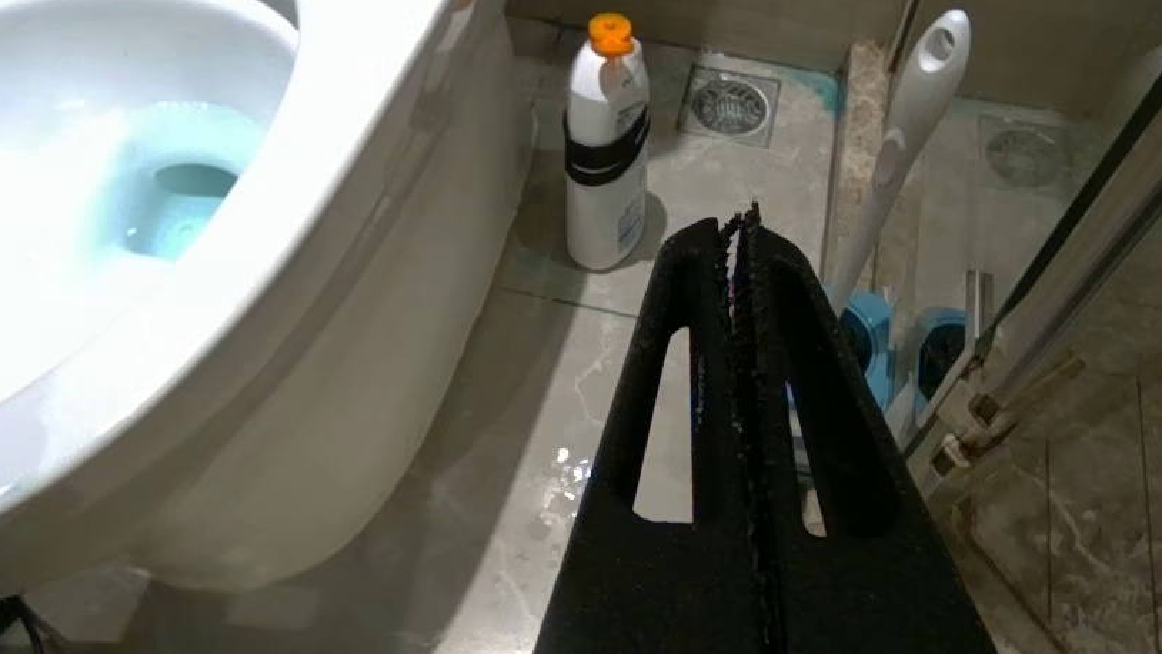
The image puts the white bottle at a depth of seven hundred thirty millimetres.
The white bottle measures seventy millimetres across.
